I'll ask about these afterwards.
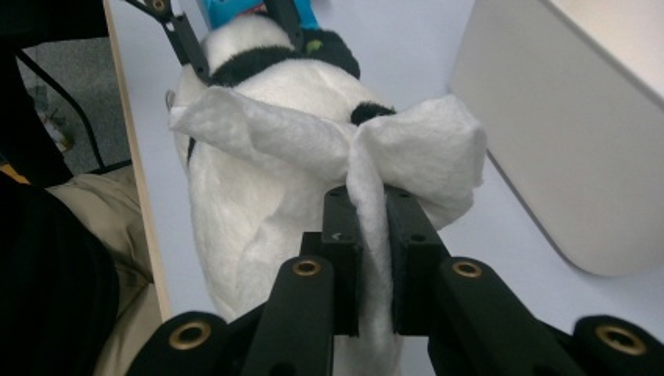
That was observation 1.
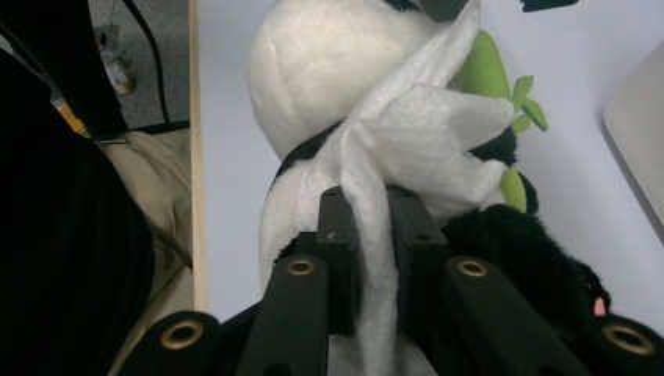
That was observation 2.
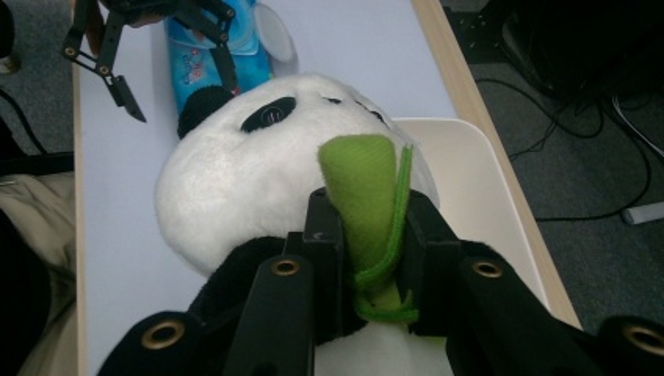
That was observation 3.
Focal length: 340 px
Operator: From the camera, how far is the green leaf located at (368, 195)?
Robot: 0.086 m
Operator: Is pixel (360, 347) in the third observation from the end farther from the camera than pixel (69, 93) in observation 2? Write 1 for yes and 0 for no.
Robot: 0
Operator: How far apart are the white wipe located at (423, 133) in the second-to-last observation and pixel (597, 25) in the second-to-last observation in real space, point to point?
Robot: 0.372 m
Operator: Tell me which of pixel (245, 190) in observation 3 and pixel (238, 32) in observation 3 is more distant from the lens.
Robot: pixel (238, 32) in observation 3
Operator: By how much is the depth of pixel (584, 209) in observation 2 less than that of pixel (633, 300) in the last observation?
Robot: 1.036 m
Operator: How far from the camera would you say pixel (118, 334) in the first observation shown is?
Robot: 0.358 m
